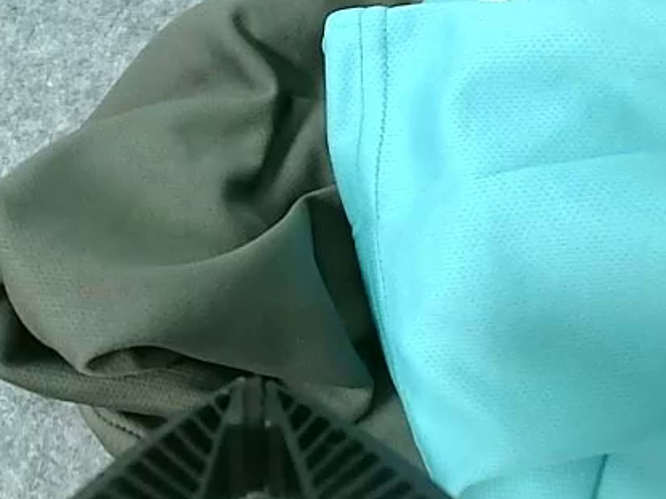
Measure the straight-line distance from pixel (342, 254) to pixel (584, 299).
A. 6.9 centimetres B. 4.5 centimetres C. 2.9 centimetres
A.
Find the real distance, not the image one, between pixel (514, 185) and pixel (272, 162).
A. 12.7 centimetres B. 2.8 centimetres C. 4.6 centimetres D. 7.6 centimetres
D.
How far off is pixel (411, 101) from pixel (422, 148)?
1.4 centimetres.
Verify: pixel (164, 498) has smaller depth from the camera than pixel (411, 101).
A. Yes B. No
A.
